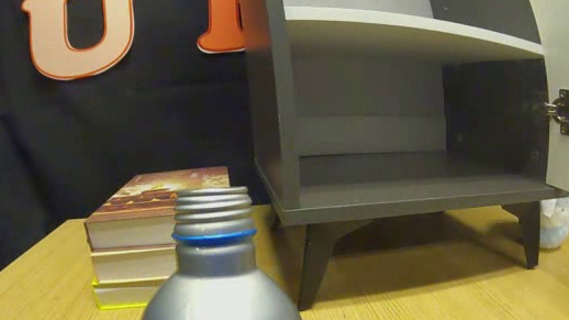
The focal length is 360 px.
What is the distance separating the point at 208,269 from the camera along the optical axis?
102mm

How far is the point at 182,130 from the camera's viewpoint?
73.0 cm

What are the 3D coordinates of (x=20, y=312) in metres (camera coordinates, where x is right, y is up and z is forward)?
(-0.330, -0.209, 0.309)

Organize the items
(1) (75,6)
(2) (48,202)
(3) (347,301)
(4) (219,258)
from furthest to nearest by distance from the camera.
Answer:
(2) (48,202)
(1) (75,6)
(3) (347,301)
(4) (219,258)

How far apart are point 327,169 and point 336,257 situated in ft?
0.479

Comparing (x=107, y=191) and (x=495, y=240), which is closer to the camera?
(x=495, y=240)

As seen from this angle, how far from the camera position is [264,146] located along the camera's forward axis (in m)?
0.441

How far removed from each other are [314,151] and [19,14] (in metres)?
0.828

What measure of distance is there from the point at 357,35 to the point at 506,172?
29.1cm

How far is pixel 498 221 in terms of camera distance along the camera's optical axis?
591 millimetres

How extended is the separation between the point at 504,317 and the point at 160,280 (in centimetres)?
40.9

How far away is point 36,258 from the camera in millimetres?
480

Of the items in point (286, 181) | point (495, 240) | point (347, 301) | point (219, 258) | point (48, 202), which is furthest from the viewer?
point (48, 202)

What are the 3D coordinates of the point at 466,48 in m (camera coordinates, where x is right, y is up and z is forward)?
(0.242, 0.172, 0.398)

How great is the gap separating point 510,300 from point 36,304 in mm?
609

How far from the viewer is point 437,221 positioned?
0.604 m

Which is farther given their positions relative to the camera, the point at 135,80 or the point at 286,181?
the point at 135,80

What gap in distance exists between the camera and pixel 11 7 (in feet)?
2.088

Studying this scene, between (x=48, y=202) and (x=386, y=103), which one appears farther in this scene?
(x=48, y=202)

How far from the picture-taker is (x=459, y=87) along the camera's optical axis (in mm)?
559

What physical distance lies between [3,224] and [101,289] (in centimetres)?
60.5

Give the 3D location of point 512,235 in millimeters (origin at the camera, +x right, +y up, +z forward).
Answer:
(414, -126, 519)

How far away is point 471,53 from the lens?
427 mm
